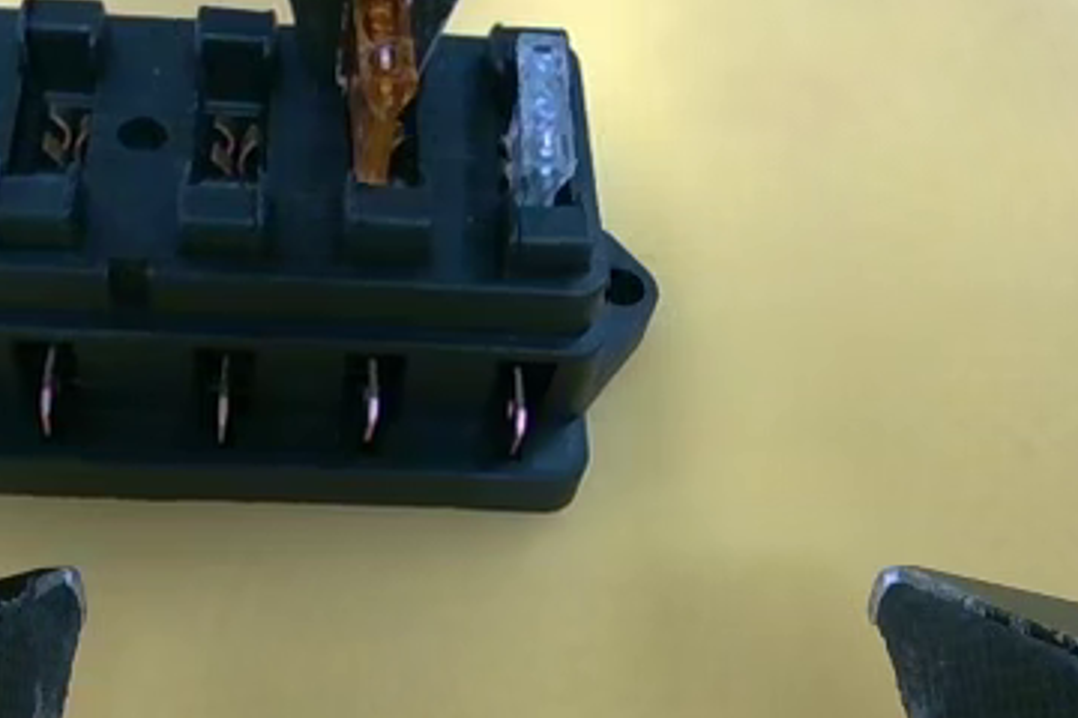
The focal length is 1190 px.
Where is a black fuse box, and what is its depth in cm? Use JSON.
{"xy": [52, 246], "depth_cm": 10.1}
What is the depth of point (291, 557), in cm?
11.8
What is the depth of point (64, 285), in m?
0.102
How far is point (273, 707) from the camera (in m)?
0.110
